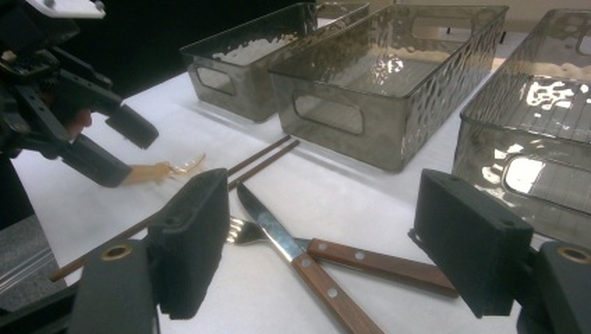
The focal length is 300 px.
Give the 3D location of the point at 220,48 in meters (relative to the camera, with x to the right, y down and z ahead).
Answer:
(-0.113, -0.181, 0.459)

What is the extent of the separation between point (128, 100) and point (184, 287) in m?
0.524

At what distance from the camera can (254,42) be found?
50.5 centimetres

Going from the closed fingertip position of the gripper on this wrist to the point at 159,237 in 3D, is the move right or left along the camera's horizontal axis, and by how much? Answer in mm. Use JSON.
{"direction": "left", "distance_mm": 39}

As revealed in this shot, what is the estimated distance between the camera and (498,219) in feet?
0.223

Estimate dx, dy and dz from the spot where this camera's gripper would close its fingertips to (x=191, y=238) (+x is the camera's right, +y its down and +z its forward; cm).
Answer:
(-3.2, 1.0, -4.4)

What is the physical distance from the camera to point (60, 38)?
0.745 feet

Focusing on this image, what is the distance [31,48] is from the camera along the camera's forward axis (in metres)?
0.214

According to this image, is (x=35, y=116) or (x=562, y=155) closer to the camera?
(x=562, y=155)

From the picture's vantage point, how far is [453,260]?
81 millimetres

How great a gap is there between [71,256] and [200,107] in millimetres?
254

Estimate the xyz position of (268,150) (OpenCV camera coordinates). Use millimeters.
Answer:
(-29, -18, 334)

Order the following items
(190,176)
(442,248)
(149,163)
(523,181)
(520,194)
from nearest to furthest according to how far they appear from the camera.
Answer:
(442,248), (520,194), (523,181), (190,176), (149,163)

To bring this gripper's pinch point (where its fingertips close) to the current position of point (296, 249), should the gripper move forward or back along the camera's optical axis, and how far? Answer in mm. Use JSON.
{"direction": "forward", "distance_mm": 106}

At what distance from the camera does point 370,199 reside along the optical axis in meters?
0.257

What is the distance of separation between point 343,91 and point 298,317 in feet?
0.578

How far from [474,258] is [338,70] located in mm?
361

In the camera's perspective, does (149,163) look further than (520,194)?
Yes

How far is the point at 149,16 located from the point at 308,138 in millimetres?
657

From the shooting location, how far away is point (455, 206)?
0.080 meters

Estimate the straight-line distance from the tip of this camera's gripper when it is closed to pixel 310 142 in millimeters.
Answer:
223

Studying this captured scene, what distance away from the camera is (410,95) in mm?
229

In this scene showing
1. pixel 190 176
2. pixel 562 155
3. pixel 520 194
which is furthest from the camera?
pixel 190 176

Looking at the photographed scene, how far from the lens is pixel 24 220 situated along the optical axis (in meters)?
1.302

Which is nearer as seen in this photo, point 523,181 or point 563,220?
point 563,220

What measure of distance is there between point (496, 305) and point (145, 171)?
334 mm

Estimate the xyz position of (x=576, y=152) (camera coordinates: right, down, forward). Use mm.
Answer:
(150, -8, 161)
